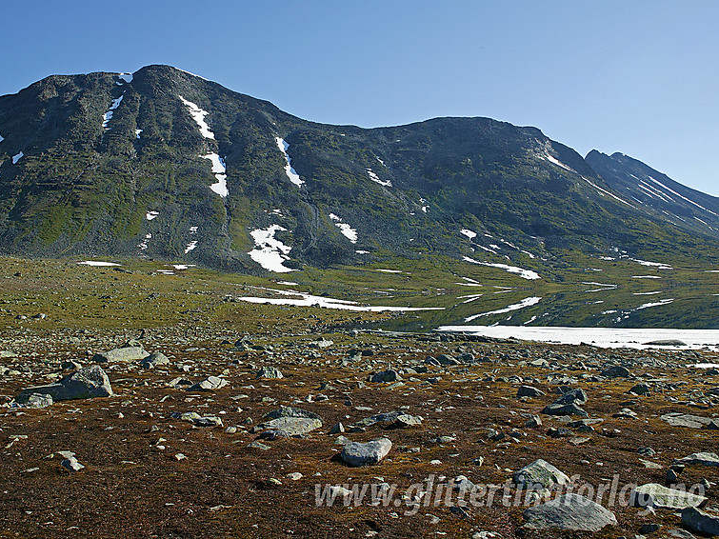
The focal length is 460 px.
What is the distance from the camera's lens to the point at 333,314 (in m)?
77.6

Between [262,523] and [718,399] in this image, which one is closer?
[262,523]

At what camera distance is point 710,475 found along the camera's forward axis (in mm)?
11862

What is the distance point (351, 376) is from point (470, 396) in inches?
312

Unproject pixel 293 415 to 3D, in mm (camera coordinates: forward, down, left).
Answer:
(17252, 5591, 2517)

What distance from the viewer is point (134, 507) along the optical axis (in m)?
9.60

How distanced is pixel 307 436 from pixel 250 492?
4926 mm

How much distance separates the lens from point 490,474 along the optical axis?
11840 mm

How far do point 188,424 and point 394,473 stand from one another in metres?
8.30

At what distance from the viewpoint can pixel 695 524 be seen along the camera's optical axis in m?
9.05

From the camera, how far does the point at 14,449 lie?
12797mm

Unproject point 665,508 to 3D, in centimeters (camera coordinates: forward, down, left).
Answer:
(1005, 514, -656)

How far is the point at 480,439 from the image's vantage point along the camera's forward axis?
15.2 m

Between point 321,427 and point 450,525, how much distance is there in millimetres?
8085

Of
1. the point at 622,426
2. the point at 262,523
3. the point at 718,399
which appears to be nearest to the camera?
the point at 262,523

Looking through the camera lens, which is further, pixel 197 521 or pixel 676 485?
pixel 676 485

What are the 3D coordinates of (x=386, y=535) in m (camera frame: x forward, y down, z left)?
(8.66, 5.06, -0.50)

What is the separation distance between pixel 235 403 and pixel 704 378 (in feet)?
99.2

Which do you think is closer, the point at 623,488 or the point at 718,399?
the point at 623,488

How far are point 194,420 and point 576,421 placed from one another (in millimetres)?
14209

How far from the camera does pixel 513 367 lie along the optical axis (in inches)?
1376

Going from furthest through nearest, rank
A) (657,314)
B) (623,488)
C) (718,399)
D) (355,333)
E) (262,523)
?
1. (657,314)
2. (355,333)
3. (718,399)
4. (623,488)
5. (262,523)

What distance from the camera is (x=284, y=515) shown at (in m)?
9.38
